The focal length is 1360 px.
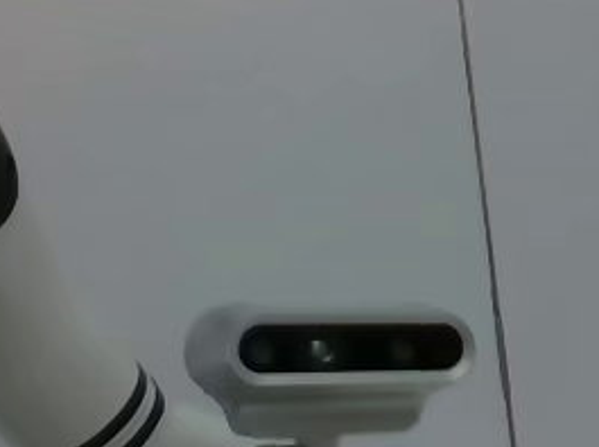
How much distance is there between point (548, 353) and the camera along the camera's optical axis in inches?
34.09

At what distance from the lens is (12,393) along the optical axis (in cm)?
48.5

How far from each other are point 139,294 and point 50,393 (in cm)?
38.6

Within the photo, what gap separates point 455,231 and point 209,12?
0.20m

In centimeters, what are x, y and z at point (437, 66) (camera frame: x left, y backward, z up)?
(-8.7, -86.6, 9.9)

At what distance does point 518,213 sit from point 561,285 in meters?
0.05

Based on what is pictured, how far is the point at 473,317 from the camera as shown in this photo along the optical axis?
86.6 centimetres

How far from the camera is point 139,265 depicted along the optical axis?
873mm

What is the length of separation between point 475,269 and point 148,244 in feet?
0.68

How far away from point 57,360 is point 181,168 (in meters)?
0.39

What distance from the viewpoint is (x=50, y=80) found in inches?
34.32

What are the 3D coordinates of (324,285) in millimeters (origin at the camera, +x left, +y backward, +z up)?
(-15, -870, -39)

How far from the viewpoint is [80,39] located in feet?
2.86

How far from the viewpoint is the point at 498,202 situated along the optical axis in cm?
86.6

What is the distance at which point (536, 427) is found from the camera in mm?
866

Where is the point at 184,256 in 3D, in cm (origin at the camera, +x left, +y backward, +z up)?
(7.2, -87.2, -2.1)

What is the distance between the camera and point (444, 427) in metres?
0.87

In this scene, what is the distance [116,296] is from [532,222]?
267mm
